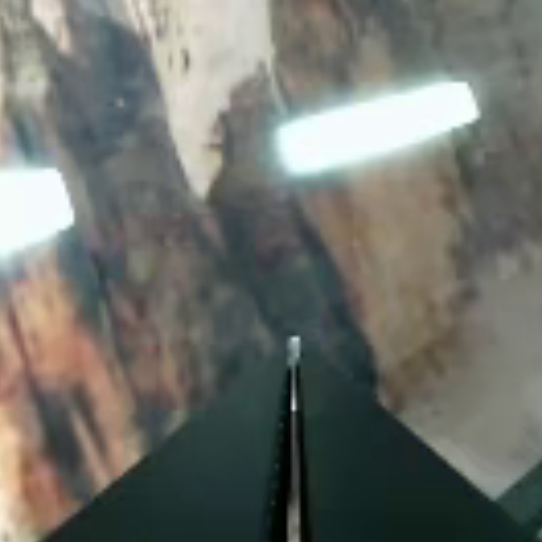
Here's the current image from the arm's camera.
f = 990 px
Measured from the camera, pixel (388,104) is 748 millimeters away.
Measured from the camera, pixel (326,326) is 648 millimeters away.
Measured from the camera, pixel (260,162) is 645 millimeters away.
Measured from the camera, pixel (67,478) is 502 millimeters away.
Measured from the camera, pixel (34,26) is 552 millimeters away.
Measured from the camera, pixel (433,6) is 818 millimeters away.
